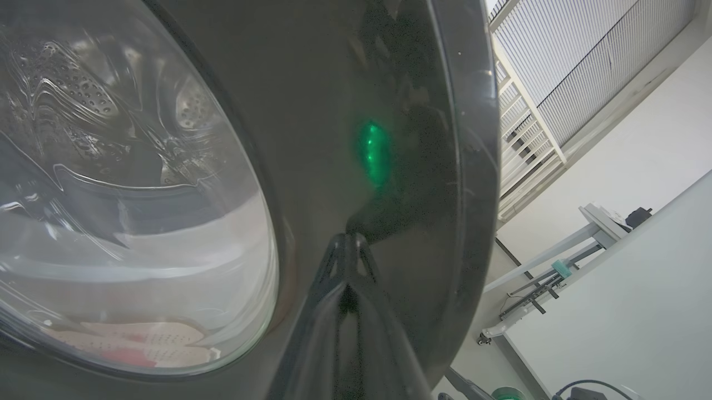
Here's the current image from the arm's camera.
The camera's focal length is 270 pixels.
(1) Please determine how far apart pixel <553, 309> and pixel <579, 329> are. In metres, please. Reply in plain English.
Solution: My estimate is 0.13 metres.
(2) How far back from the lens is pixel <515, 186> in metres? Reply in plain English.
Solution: It's 2.52 metres away.
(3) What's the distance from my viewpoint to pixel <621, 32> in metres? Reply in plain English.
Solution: Its depth is about 1.61 metres.
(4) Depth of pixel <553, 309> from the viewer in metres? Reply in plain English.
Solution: 1.27 metres, roughly.
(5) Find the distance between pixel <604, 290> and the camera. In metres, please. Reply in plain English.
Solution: Close to 1.14 metres.
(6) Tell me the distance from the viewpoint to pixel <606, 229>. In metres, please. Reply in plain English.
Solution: That's 1.24 metres.
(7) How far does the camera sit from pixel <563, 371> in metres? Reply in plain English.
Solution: Somewhere near 1.20 metres.
